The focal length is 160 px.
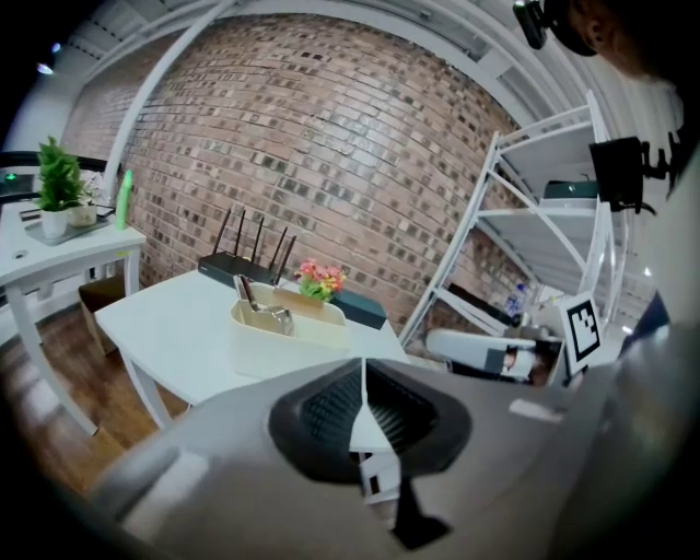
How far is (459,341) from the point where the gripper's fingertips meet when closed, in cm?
8.7

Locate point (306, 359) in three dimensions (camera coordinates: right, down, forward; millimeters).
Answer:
(-77, 130, 247)

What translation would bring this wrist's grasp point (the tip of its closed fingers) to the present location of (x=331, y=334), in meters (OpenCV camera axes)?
(-0.052, 0.054, 0.202)

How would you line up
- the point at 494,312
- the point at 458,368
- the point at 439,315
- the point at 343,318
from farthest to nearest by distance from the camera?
the point at 439,315 > the point at 494,312 > the point at 343,318 > the point at 458,368

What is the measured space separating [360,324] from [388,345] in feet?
0.446

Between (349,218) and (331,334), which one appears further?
(349,218)

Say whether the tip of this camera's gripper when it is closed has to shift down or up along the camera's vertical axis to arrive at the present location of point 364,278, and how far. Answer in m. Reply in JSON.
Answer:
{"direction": "up", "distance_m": 0.058}

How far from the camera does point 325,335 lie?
31.0cm

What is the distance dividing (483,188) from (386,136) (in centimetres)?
52.7

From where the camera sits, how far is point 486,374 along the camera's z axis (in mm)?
123

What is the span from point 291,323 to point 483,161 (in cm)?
114.2

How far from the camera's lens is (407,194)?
26.33 inches

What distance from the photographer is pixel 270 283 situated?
545mm

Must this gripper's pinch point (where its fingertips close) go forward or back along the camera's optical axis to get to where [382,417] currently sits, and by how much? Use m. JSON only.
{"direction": "back", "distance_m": 0.020}

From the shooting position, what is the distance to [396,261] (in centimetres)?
74.7

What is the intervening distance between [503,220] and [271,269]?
3.428 ft

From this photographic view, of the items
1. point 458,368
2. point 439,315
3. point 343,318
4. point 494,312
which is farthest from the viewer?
point 439,315

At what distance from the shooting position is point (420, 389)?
0.065 meters

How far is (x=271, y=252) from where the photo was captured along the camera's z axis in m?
0.679

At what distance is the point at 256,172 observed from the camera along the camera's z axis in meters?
0.578

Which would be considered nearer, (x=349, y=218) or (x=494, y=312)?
(x=494, y=312)

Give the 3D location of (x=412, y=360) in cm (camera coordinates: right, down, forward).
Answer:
(32.2, 44.8, 83.0)

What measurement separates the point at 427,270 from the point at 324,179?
62.9 cm

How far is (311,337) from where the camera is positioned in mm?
307

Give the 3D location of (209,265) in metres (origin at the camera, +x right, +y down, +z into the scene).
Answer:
(-0.460, -0.045, 0.425)

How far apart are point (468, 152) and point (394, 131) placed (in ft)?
1.358
